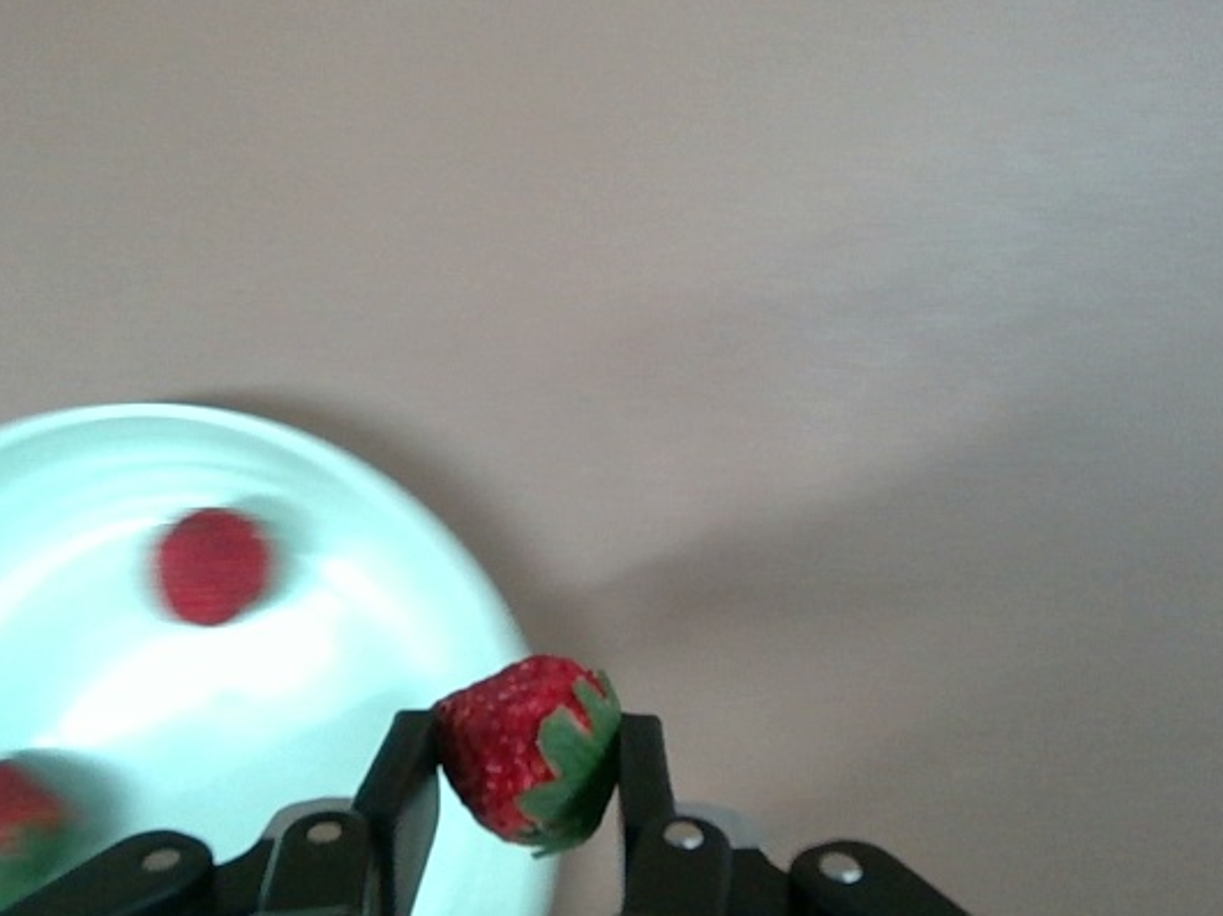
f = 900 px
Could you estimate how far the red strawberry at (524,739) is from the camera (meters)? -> About 0.142 m.
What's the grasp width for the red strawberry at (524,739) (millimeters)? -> About 29 mm, judging by the image.
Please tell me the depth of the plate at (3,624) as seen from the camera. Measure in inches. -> I'd say 9.4 in.
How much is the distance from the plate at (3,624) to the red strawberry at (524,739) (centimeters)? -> Roughly 17.6 cm in a straight line.
